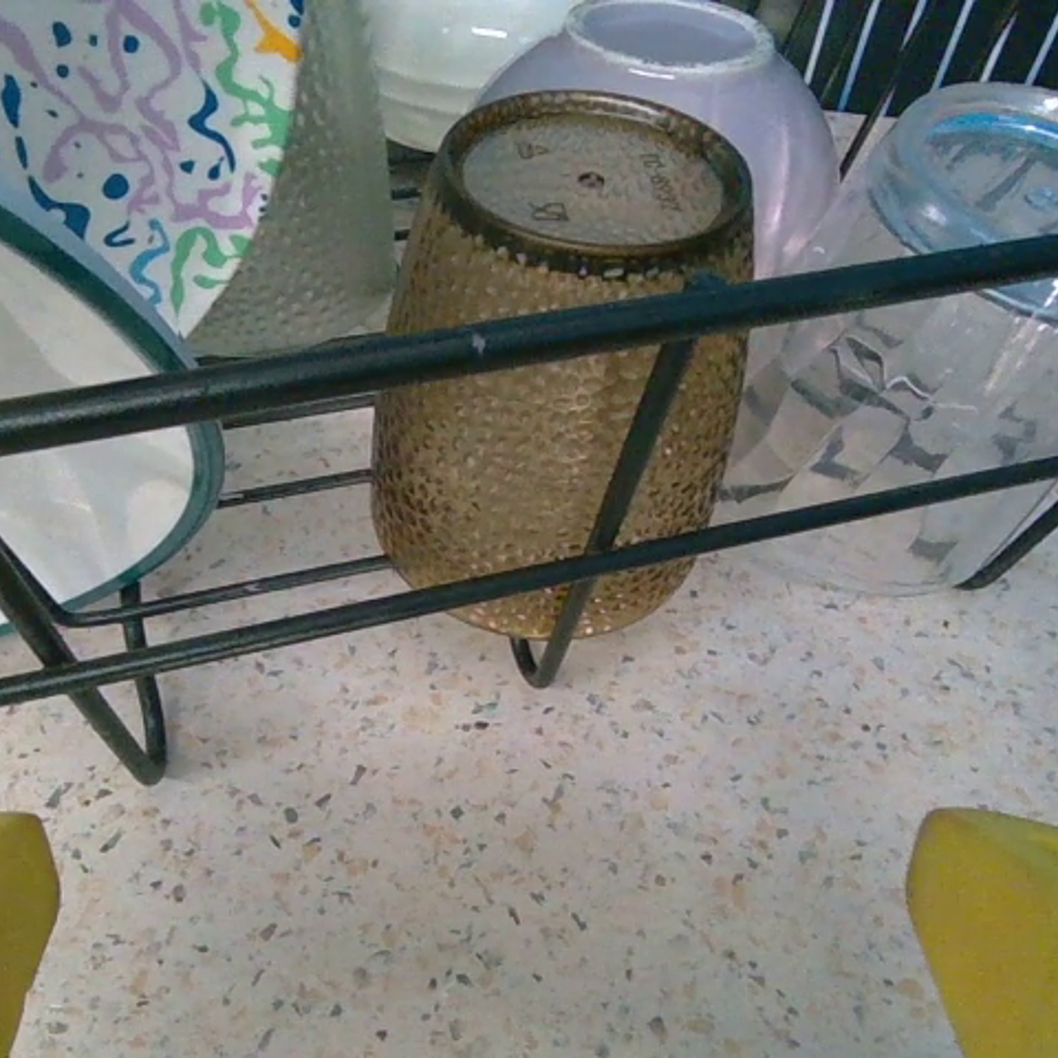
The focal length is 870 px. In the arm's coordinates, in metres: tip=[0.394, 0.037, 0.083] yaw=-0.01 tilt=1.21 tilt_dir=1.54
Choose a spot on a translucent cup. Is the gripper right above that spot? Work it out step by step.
Translucent cup: at (948, 331)
Spot straight below the gripper: (461, 1031)
Offset right in the image ≈ 0.080 m
Offset up in the image ≈ 0.086 m
Image right, in the arm's axes = (cos(yaw), sin(yaw)) = (cos(-0.01), sin(-0.01)) = (1.000, -0.010)
Image up, in the arm's axes = (-sin(yaw), cos(yaw)) = (0.010, 1.000)
Move = offset right × image right + offset up × image up = 0.080 × (1.000, -0.010) + 0.086 × (0.010, 1.000) = (0.081, 0.085) m
Goal = tip + move = (0.394, 0.037) + (0.081, 0.085) = (0.475, 0.122) m
Length of the move = √(0.081² + 0.085²) = 0.117 m
Lined up (within 0.02 m)? 0.117 ≥ 0.02, so no
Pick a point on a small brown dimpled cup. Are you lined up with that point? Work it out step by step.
Small brown dimpled cup: at (519, 459)
Spot straight below the gripper: (461, 1031)
Offset right in the image ≈ 0.007 m
Offset up in the image ≈ 0.065 m
Image right, in the arm's axes = (cos(yaw), sin(yaw)) = (cos(-0.01), sin(-0.01)) = (1.000, -0.010)
Image up, in the arm's axes = (-sin(yaw), cos(yaw)) = (0.010, 1.000)
Move = offset right × image right + offset up × image up = 0.007 × (1.000, -0.010) + 0.065 × (0.010, 1.000) = (0.008, 0.065) m
Goal = tip + move = (0.394, 0.037) + (0.008, 0.065) = (0.402, 0.102) m
Length of the move = √(0.008² + 0.065²) = 0.065 m
Lined up (within 0.02 m)? 0.065 ≥ 0.02, so no
